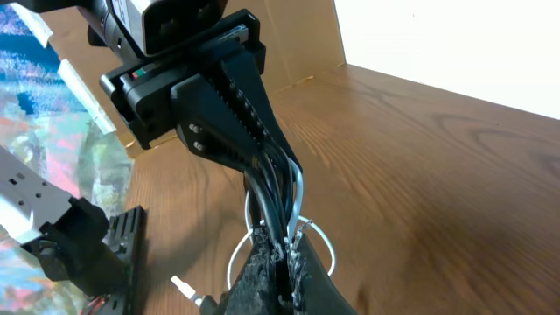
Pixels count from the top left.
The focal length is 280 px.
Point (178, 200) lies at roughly 63 centimeters from the camera.
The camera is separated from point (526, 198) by 37 centimeters.
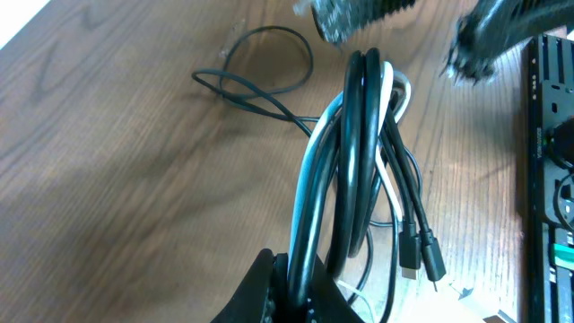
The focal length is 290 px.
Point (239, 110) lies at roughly 38 centimeters from the camera.
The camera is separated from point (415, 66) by 42 centimeters.
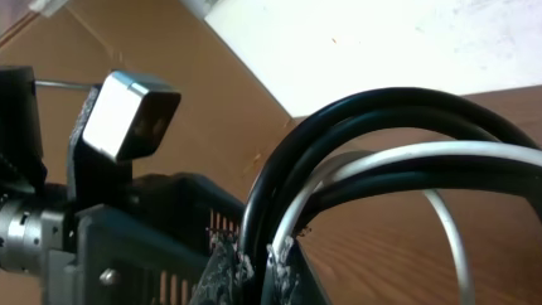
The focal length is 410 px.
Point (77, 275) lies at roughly 17 centimeters from the camera.
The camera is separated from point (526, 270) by 39 centimeters.
